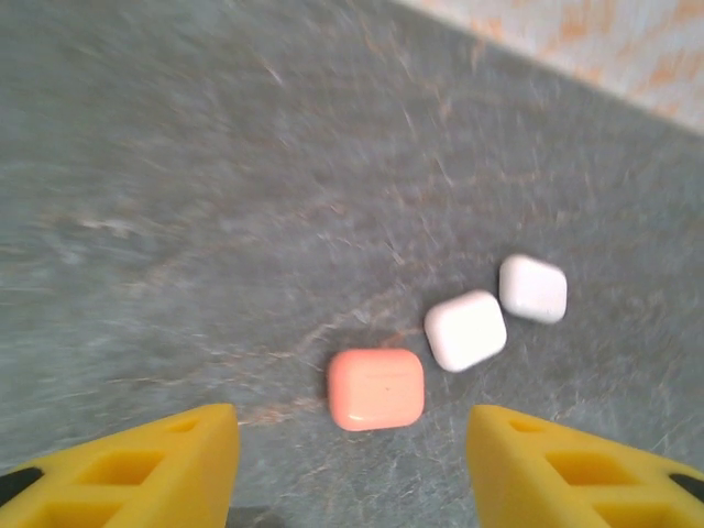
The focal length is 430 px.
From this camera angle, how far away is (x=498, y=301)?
32.3 centimetres

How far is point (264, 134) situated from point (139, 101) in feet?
0.233

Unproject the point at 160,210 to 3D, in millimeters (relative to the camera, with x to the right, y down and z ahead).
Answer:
(-100, -29, 230)

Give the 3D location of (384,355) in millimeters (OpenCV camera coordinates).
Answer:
(22, 52, 250)

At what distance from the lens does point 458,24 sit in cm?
37.2

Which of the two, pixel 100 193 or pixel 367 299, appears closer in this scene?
pixel 100 193

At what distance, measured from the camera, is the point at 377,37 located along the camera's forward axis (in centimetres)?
32.4

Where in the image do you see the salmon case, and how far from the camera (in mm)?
(376, 387), 241 mm

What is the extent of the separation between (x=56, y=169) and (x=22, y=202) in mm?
22

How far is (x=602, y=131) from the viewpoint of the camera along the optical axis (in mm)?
432

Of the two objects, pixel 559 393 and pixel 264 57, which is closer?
pixel 264 57

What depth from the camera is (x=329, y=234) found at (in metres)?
0.271

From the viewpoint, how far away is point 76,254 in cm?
20.9

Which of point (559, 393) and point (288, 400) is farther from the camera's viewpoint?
point (559, 393)

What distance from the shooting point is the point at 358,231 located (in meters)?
0.281

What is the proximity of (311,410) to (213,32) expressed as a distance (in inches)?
9.27

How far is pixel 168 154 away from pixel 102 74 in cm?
5.4

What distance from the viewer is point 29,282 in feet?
0.649

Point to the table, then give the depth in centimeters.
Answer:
[166,165], 23.6 centimeters
